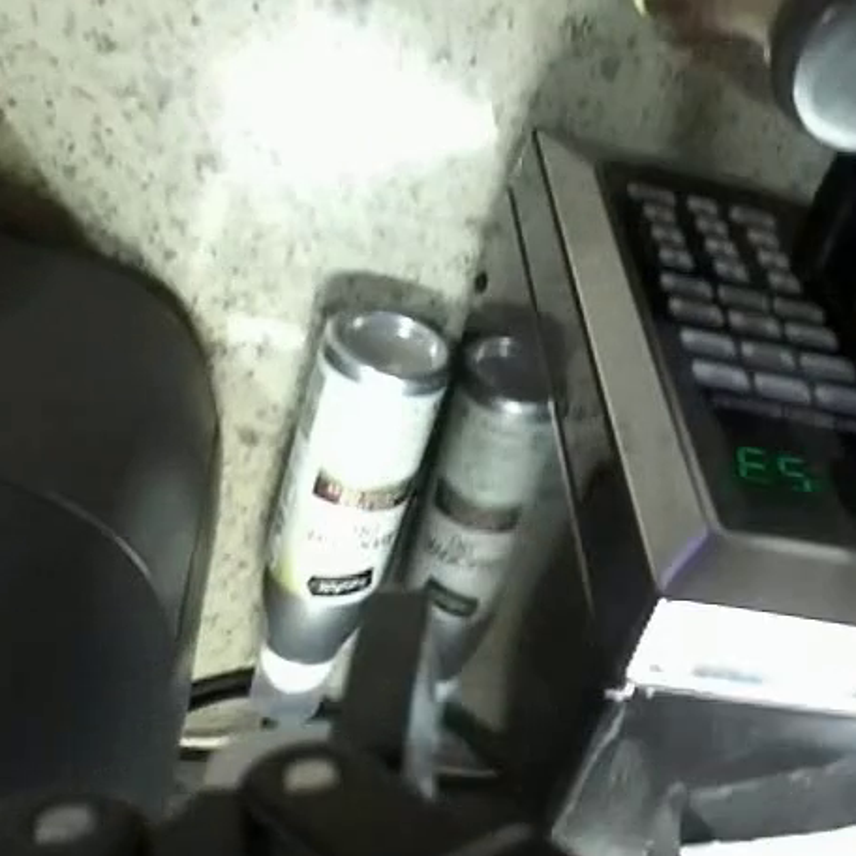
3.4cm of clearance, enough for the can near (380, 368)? no
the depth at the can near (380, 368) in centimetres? approximately 54.0cm
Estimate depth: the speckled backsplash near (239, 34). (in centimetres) approximately 49.4cm
